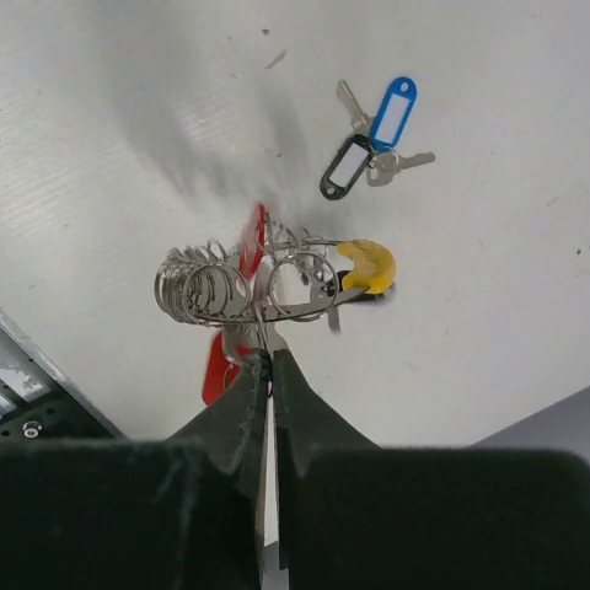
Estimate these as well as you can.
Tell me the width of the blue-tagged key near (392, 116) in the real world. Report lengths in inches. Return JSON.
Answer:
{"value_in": 0.8}
